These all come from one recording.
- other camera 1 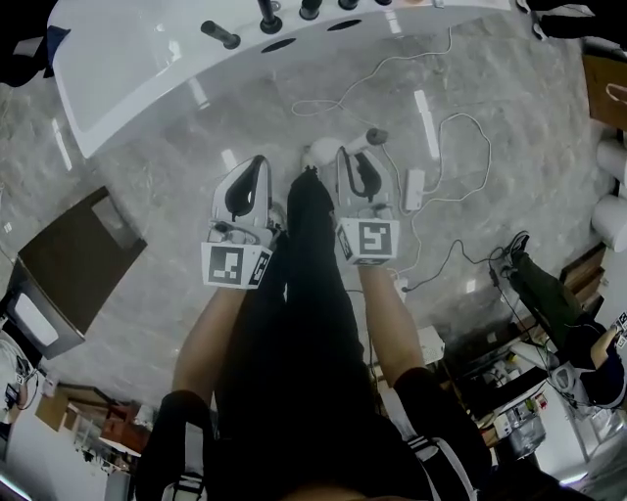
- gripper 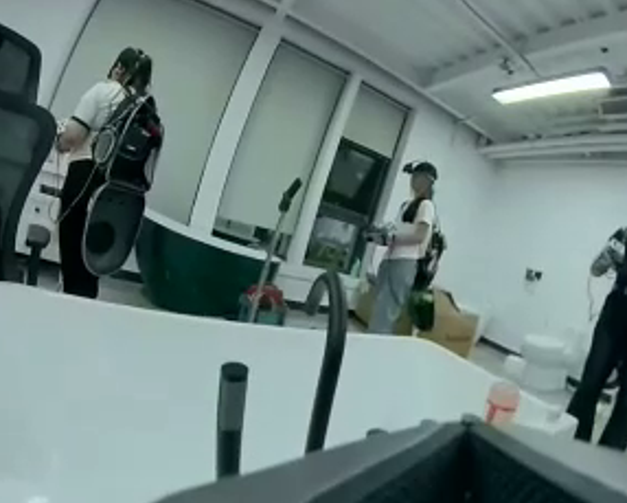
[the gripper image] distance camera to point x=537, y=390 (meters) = 2.14
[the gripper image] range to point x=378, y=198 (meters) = 3.72
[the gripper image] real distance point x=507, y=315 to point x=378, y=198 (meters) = 2.05
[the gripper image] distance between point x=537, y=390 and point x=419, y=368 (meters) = 1.84
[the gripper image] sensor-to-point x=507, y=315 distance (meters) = 3.30
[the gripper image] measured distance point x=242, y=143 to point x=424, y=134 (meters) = 1.97
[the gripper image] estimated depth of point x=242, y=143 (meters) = 3.25
